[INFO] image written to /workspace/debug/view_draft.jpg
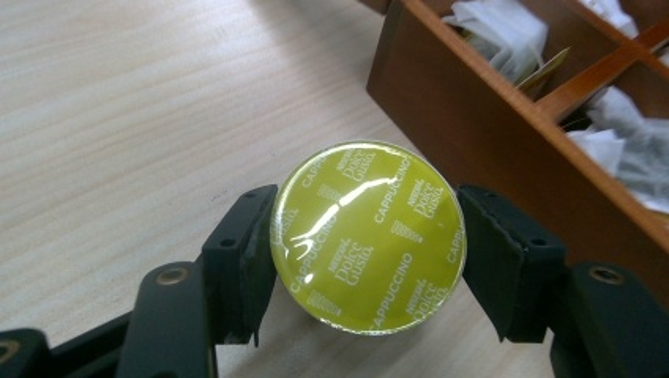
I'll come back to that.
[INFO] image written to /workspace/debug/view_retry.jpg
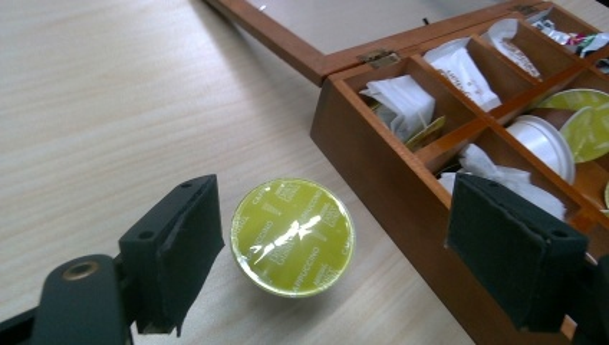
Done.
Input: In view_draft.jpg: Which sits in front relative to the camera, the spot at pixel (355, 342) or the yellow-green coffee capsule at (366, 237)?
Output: That would be the yellow-green coffee capsule at (366, 237).
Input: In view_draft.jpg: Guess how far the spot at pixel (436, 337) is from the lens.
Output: Depth: 12.2 cm.
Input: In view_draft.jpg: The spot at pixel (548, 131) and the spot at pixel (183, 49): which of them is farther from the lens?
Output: That would be the spot at pixel (183, 49).
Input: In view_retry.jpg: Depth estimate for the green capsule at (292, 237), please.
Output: It's roughly 13.1 cm from the lens.
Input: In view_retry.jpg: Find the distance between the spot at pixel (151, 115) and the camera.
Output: Roughly 19.7 cm from the viewpoint.
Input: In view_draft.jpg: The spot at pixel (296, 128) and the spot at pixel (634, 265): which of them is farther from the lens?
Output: The spot at pixel (296, 128), I'd say.
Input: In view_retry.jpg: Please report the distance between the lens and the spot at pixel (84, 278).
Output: I'd say 5.9 cm.
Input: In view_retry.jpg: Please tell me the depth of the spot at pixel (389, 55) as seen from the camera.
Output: Estimated at 19.2 cm.
